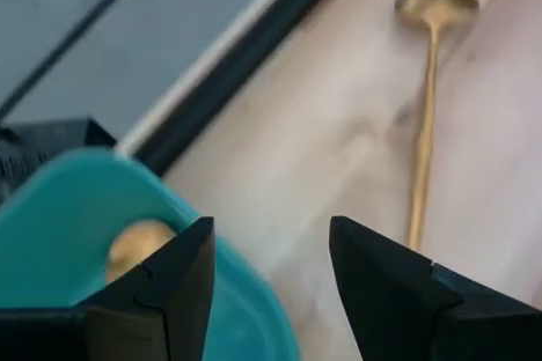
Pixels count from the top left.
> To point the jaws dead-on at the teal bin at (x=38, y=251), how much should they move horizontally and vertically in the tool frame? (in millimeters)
112 left and 49 down
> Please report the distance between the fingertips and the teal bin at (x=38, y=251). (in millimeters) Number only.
140
